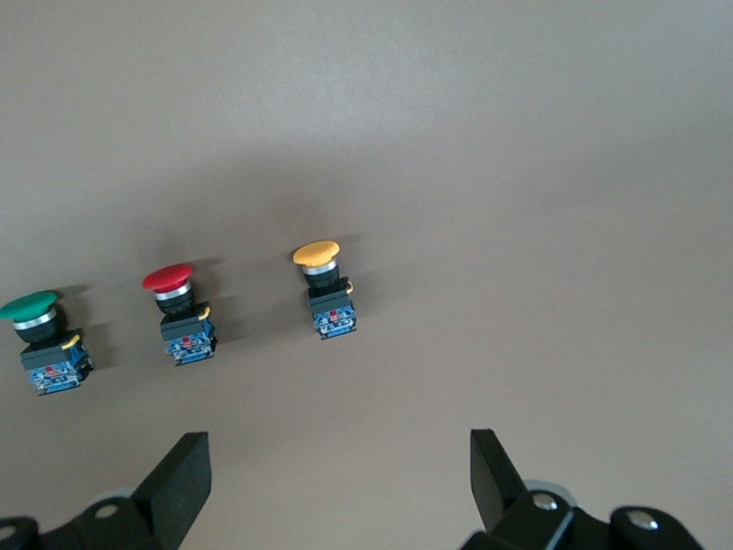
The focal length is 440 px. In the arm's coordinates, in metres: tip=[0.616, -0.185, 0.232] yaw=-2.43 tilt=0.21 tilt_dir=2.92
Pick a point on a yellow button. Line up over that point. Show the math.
Yellow button: at (326, 288)
Spot straight below the gripper: (320, 277)
Error right in the image ≈ 0.004 m
Error up in the image ≈ -0.012 m
Image right, in the arm's axes = (cos(yaw), sin(yaw)) = (cos(-2.43), sin(-2.43)) = (-0.757, -0.653)
Image up, in the arm's axes = (-sin(yaw), cos(yaw)) = (0.653, -0.757)
Move = error right * image right + error up * image up = 0.004 * (-0.757, -0.653) + (-0.012) * (0.653, -0.757) = (-0.011, 0.006) m
New position = tip + move = (0.616, -0.185) + (-0.011, 0.006) = (0.605, -0.179) m
Length of the move = sqrt((-0.011)^2 + 0.006^2) = 0.013 m
Lined up before moving (within 0.02 m)? 0.013 < 0.02, so yes
